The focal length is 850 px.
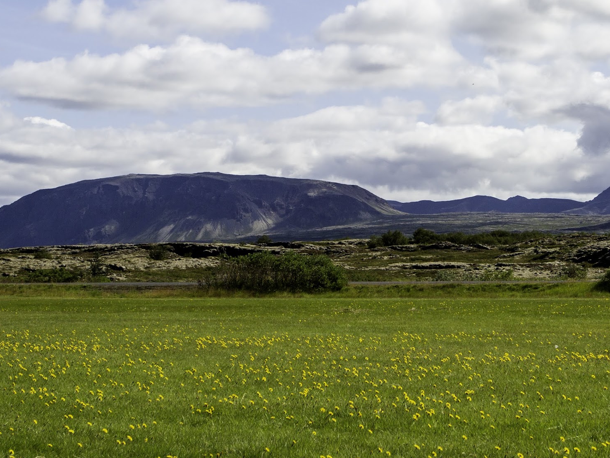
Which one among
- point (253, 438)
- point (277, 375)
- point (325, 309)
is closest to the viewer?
point (253, 438)

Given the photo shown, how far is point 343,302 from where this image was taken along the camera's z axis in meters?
59.5

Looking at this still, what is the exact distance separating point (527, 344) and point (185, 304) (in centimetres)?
3202

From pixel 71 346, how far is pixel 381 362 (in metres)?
12.7

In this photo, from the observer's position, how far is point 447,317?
151ft

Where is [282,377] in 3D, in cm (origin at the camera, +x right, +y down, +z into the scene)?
(-59, 427, 2501)

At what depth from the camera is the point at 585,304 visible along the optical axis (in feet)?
178

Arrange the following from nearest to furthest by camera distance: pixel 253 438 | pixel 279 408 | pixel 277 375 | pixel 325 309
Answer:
pixel 253 438 < pixel 279 408 < pixel 277 375 < pixel 325 309

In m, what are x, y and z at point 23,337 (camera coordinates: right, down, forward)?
(-11.83, 4.58, 37.51)

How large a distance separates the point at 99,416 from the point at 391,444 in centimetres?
692

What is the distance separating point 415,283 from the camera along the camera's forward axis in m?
74.5

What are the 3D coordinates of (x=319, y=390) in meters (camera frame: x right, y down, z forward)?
(0.44, 4.23, 22.67)

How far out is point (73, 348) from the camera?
33.0 meters

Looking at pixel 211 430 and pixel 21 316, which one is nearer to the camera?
pixel 211 430

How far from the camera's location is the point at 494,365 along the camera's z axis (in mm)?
27276

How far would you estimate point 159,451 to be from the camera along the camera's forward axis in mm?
16484

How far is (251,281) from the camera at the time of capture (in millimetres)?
74327

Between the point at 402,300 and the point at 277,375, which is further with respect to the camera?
the point at 402,300

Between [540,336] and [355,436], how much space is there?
20.3 m

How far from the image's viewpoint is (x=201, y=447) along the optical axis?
16672 mm

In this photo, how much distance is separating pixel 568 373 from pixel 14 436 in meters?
15.4

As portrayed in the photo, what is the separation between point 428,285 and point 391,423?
179ft

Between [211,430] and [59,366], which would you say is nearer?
[211,430]
